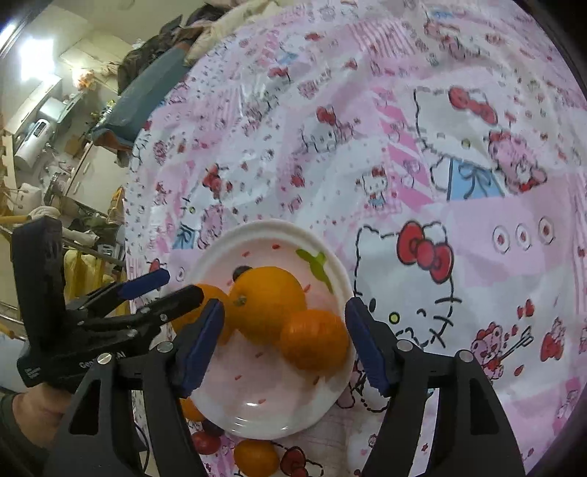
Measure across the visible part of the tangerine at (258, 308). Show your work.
Physical size ≈ 5.8 cm
Edge pixels: (239, 330), (290, 273)
Apparent size = √((290 - 239)² + (330 - 273)²) = 76 px
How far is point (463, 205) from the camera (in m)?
0.120
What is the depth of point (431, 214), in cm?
13.4
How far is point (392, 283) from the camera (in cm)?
13.6
